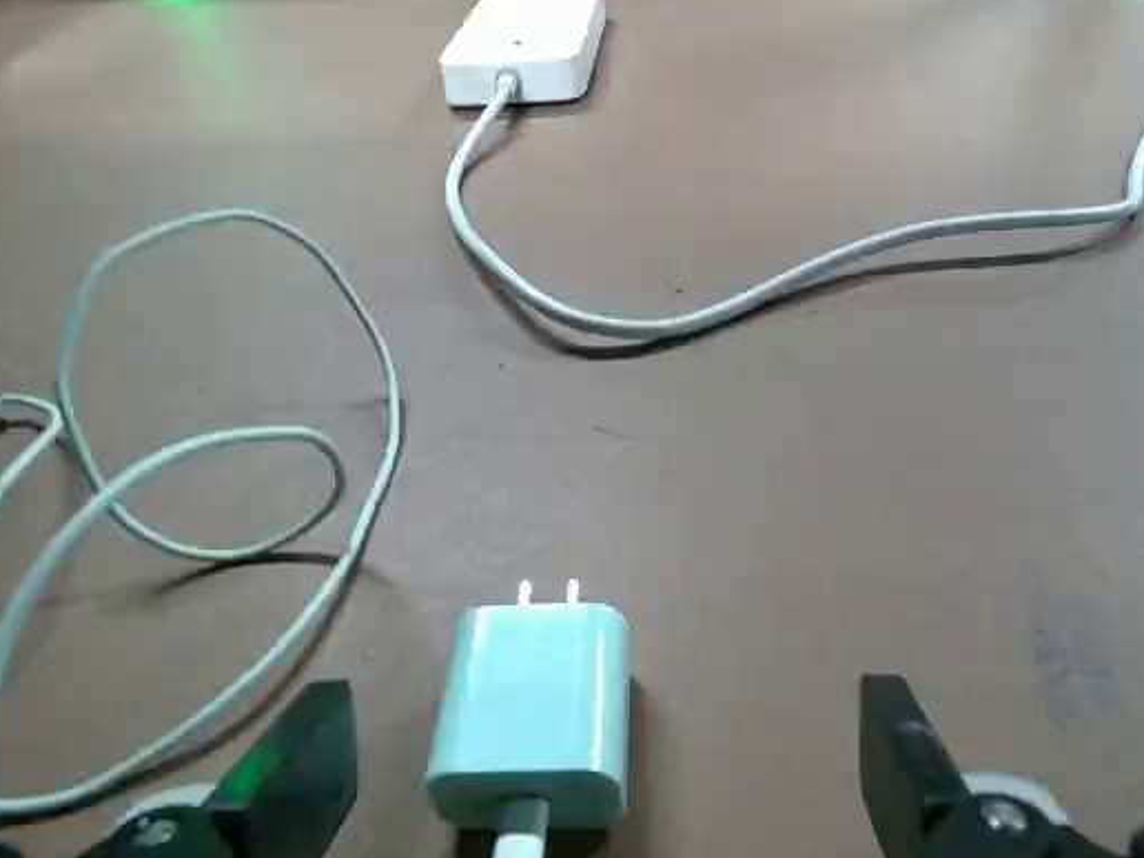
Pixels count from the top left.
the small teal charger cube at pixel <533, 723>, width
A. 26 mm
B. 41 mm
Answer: B
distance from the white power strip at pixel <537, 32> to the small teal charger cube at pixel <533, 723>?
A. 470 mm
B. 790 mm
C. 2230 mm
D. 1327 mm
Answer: A
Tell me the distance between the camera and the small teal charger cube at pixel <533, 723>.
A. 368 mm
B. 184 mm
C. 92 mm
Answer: B
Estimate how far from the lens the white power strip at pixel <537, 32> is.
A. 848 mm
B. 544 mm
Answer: B
